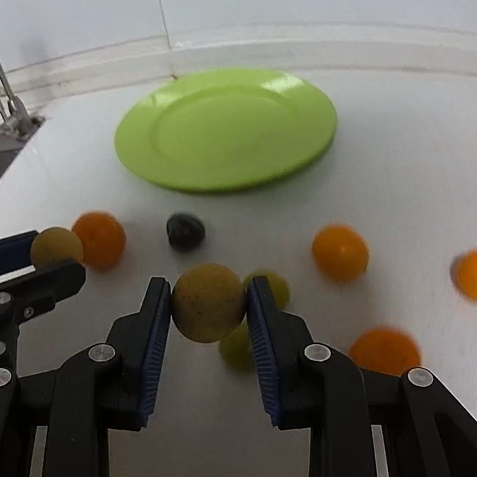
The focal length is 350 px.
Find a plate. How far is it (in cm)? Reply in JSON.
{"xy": [226, 131], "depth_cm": 34.2}
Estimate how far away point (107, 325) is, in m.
0.21
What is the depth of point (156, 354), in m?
0.09
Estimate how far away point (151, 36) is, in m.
0.45
